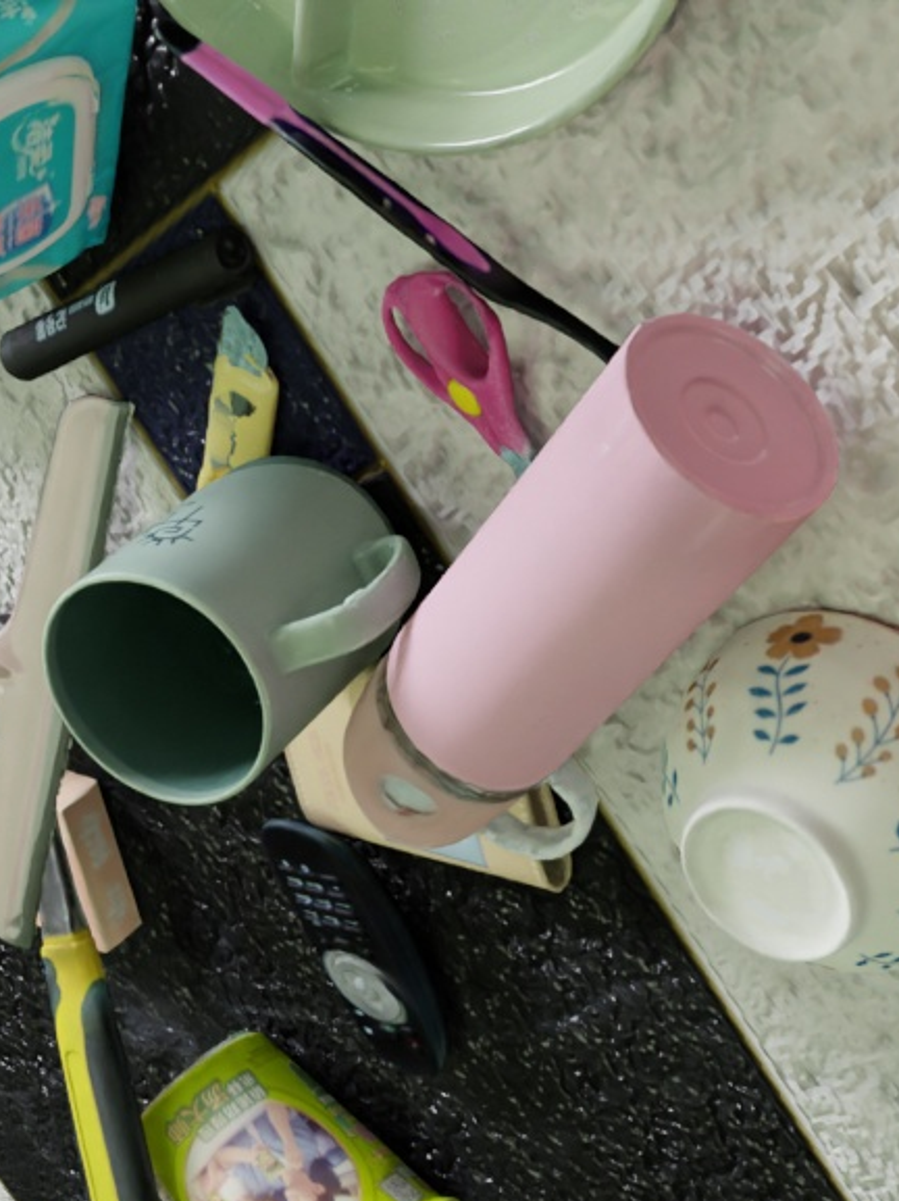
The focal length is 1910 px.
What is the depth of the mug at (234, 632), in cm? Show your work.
Edges: (360, 489), (91, 758)
Physical size across the view ≈ 12.3 cm
Size in the image = sqrt((360 - 91)^2 + (758 - 489)^2) = 380 px
Distance = focal length * physical size / size in the image = 1910 * 12.3 / 380 = 61.8 cm
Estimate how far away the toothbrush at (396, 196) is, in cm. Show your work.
Edges: (150, 23), (604, 360)
Physical size across the view ≈ 15.9 cm
Size in the image = sqrt((604 - 150)^2 + (360 - 23)^2) = 565 px
Distance = focal length * physical size / size in the image = 1910 * 15.9 / 565 = 53.8 cm
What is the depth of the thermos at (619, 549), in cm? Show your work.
Edges: (784, 359), (354, 803)
Physical size across the view ≈ 18.0 cm
Size in the image = sqrt((784 - 354)^2 + (803 - 359)^2) = 618 px
Distance = focal length * physical size / size in the image = 1910 * 18.0 / 618 = 55.6 cm
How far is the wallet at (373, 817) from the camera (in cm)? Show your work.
Edges: (316, 716), (566, 888)
Physical size across the view ≈ 10.9 cm
Size in the image = sqrt((566 - 316)^2 + (888 - 716)^2) = 303 px
Distance = focal length * physical size / size in the image = 1910 * 10.9 / 303 = 68.7 cm
